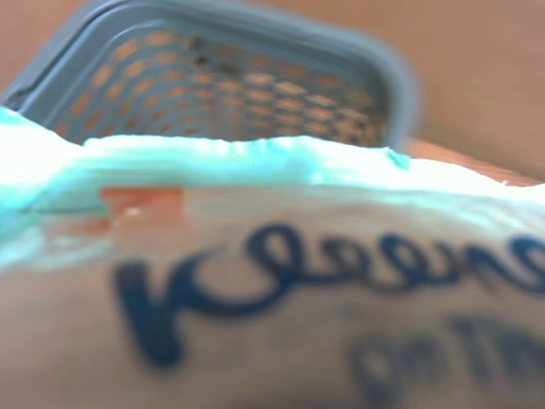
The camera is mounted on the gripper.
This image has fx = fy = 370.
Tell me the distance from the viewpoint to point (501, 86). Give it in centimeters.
47.1 cm
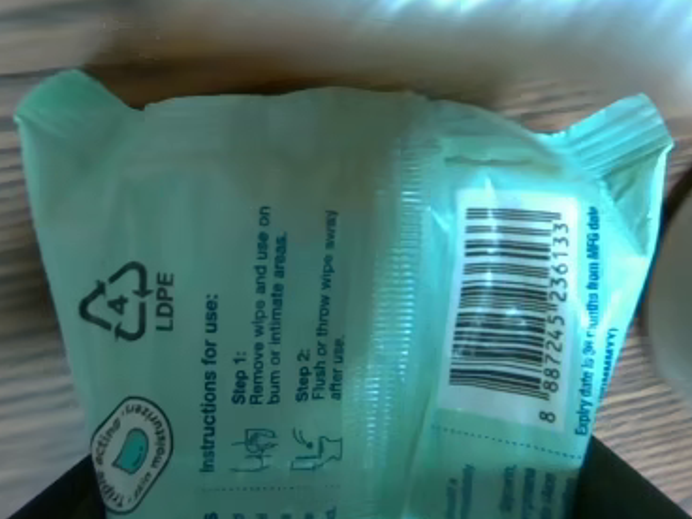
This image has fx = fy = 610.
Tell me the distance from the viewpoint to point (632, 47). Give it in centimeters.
10.3 cm
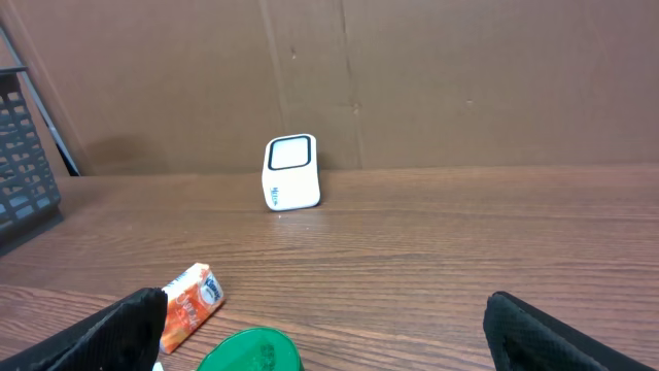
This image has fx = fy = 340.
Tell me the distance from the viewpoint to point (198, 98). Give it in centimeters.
70.1 cm
